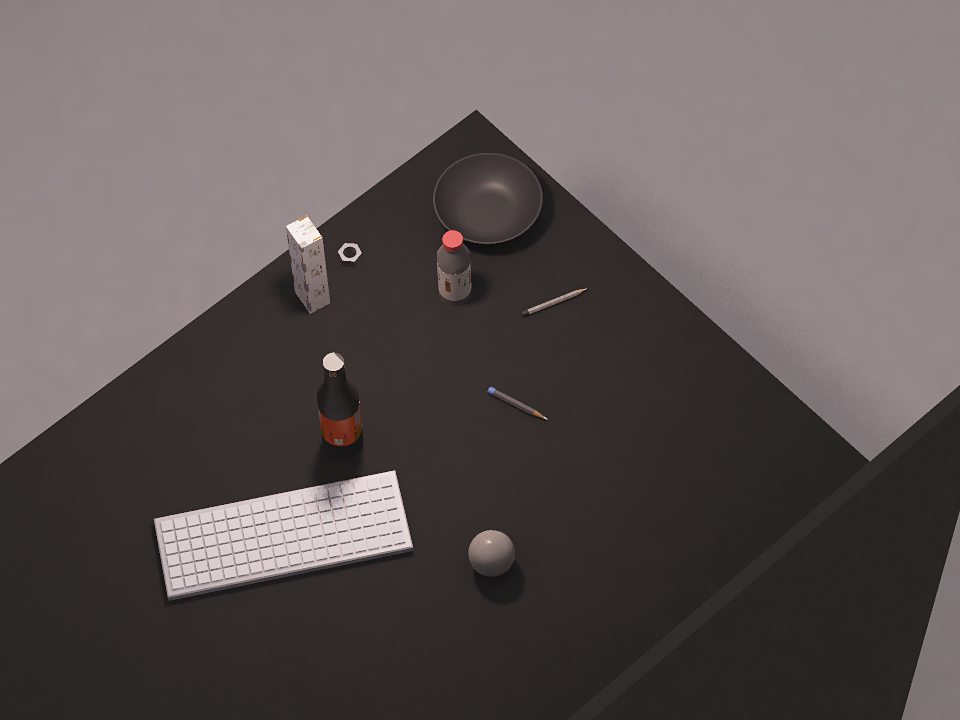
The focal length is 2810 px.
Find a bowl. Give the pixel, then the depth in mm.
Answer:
[488,198], 4370 mm

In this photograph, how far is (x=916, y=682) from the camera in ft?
16.11

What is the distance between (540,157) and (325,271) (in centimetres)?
136.0

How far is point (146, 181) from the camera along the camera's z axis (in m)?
5.48

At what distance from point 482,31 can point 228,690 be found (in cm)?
206.2

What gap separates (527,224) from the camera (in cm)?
431.4

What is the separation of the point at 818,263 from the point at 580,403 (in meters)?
1.29

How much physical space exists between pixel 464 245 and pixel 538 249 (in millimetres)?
178

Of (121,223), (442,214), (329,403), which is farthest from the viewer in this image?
(121,223)

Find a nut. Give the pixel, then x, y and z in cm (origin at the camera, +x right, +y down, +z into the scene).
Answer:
(350,249), at (-19.9, -17.0, 432.0)

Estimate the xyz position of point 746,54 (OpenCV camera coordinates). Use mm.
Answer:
(531, -609, 5608)

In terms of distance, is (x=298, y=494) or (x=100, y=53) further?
(x=100, y=53)

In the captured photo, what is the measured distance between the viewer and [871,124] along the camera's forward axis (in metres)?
5.52

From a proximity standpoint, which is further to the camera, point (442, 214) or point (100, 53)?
point (100, 53)

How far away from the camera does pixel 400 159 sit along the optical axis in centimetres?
549.3

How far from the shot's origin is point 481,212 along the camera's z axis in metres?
4.36

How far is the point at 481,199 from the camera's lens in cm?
436.9

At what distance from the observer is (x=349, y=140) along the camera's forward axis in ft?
18.11

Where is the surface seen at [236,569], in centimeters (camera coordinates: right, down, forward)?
(-34.9, 30.1, 403.9)
